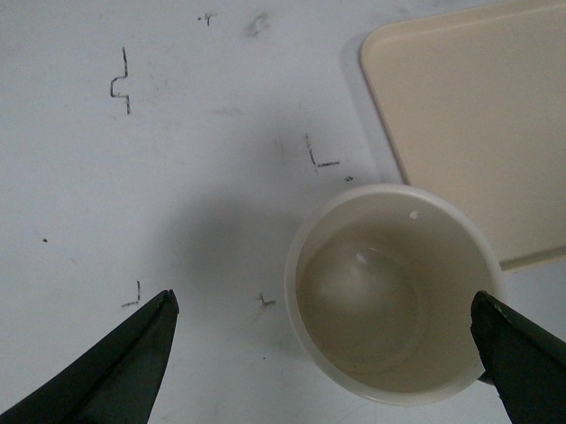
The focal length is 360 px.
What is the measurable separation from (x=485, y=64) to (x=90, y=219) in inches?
13.25

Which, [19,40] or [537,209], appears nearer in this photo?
[537,209]

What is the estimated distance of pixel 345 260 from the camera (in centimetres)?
24.1

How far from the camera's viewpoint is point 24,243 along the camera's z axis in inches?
9.88

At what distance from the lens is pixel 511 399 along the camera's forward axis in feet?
0.277

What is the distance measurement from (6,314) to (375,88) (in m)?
0.311

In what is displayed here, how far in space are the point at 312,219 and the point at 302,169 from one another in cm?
11.0

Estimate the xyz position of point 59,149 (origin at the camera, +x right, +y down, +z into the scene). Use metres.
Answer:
(-0.173, -0.048, 0.278)

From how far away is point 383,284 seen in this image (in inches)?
9.28

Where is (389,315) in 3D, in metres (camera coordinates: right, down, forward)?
(0.068, 0.066, 0.228)

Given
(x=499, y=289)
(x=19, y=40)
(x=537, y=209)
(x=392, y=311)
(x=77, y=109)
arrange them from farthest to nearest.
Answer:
1. (x=19, y=40)
2. (x=77, y=109)
3. (x=537, y=209)
4. (x=392, y=311)
5. (x=499, y=289)

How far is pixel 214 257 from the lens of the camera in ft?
0.807

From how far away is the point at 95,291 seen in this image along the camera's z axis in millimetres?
238

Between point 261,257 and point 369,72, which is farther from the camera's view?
point 369,72

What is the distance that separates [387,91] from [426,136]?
0.050 meters

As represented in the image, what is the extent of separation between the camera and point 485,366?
0.093 meters

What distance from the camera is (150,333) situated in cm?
8.3

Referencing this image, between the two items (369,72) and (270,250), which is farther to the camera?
(369,72)

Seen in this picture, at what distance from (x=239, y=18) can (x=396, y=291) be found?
0.880ft

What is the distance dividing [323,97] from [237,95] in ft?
0.228

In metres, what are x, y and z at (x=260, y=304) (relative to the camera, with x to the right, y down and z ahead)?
(-0.015, 0.061, 0.234)

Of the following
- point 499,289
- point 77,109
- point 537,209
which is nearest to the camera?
point 499,289

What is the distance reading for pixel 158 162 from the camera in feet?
0.895
